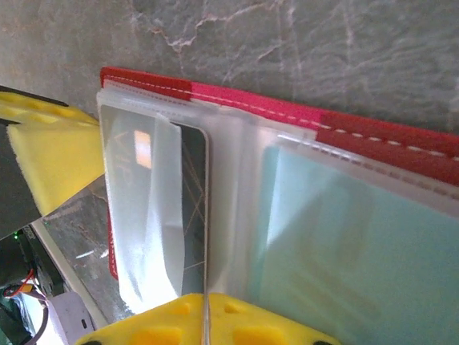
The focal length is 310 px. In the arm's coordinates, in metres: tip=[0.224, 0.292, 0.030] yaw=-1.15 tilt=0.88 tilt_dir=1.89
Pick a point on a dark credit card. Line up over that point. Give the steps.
Dark credit card: at (195, 217)
Where the gripper would land: (216, 302)
Gap right in the image ≈ -0.008 m
Gap up in the image ≈ 0.026 m
Image right, in the arm's axes = (cos(yaw), sin(yaw)) = (cos(-1.15), sin(-1.15)) = (0.408, -0.913)
Image up, in the arm's axes = (-sin(yaw), cos(yaw)) = (0.913, 0.408)
Move = gap right × image right + gap up × image up = -0.008 × (0.408, -0.913) + 0.026 × (0.913, 0.408) = (0.020, 0.018) m
New position = tip + move = (0.224, 0.292) + (0.020, 0.018) = (0.244, 0.310) m
Length of the move = √(0.020² + 0.018²) = 0.027 m
Lined up before moving (within 0.02 m)? 0.027 ≥ 0.02, so no
